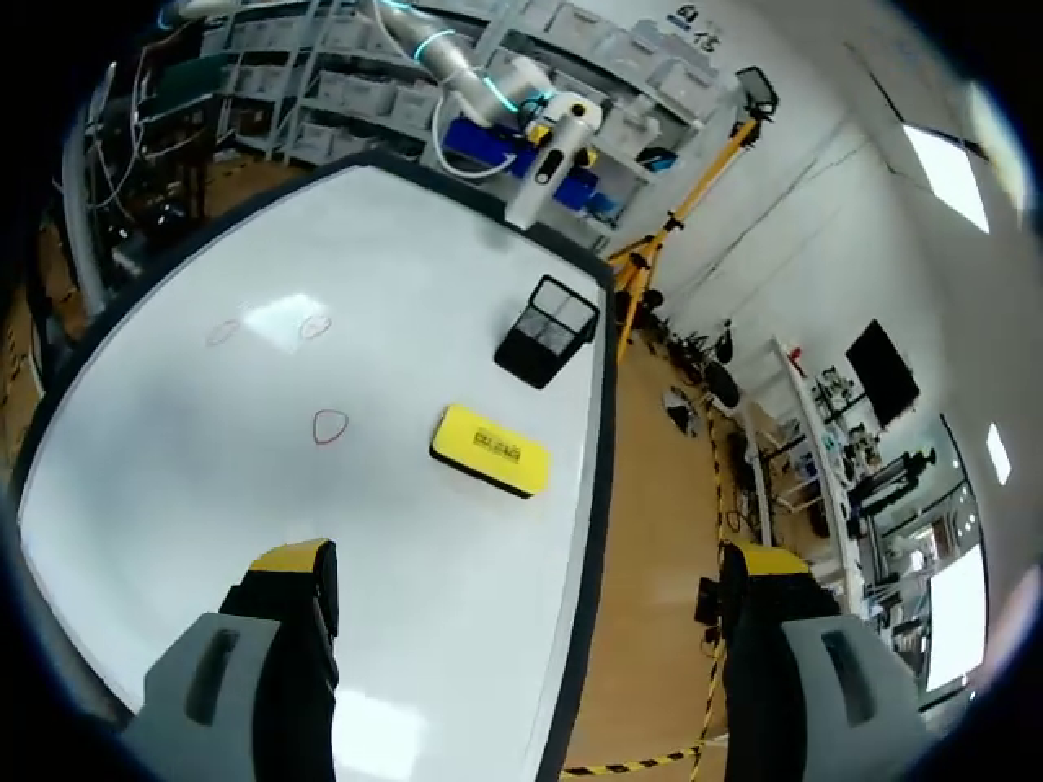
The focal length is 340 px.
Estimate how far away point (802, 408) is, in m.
1.454
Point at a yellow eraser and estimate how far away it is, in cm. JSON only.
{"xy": [473, 443], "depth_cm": 29.6}
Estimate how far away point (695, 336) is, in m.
2.626
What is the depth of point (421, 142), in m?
1.699
